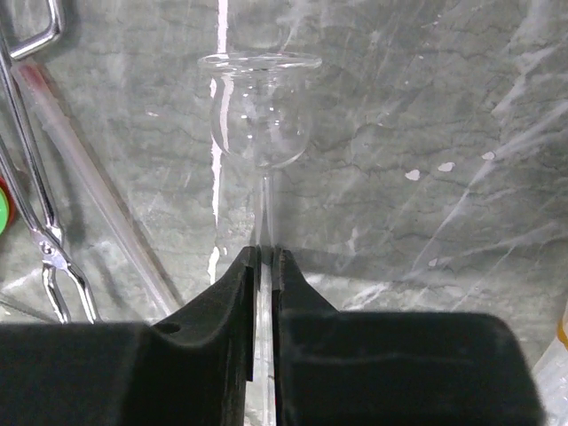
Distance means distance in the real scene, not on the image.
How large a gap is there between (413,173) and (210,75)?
0.08m

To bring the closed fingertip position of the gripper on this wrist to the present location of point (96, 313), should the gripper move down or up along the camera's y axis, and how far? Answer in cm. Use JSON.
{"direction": "down", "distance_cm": 2.9}

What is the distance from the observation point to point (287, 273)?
116mm

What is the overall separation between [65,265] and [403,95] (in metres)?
0.15

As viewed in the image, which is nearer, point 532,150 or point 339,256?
point 532,150

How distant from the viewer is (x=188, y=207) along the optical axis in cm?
15.0

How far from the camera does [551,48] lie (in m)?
0.11

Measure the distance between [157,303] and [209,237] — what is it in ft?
0.15

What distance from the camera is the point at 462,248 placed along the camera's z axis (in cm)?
13.9

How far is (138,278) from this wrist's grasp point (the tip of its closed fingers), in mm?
62

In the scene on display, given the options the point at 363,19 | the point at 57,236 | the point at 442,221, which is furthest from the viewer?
the point at 57,236

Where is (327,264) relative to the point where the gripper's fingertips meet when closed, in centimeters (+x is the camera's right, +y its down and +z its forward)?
(2.3, 0.2, 0.1)

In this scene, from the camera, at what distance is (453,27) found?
11.2cm

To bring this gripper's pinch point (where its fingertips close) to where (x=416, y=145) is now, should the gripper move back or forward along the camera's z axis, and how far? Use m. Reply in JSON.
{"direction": "back", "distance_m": 0.022}

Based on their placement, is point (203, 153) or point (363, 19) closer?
point (363, 19)

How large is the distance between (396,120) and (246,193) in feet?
0.19

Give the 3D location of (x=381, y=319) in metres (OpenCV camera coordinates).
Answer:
(0.009, 0.010, 0.035)

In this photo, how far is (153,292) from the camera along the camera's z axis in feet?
0.56

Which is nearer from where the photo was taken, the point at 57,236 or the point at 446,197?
the point at 446,197

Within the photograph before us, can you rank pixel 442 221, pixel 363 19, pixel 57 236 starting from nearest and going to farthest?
pixel 363 19 → pixel 442 221 → pixel 57 236

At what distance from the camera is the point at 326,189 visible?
0.14m

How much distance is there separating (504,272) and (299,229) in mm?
77

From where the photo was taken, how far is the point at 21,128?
0.15 metres

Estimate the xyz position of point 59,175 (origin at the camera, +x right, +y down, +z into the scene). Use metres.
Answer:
(-0.090, -0.015, 0.154)

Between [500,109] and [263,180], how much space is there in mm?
81

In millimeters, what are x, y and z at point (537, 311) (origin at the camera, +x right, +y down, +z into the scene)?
(96, 37, 144)

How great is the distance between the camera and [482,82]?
117 millimetres
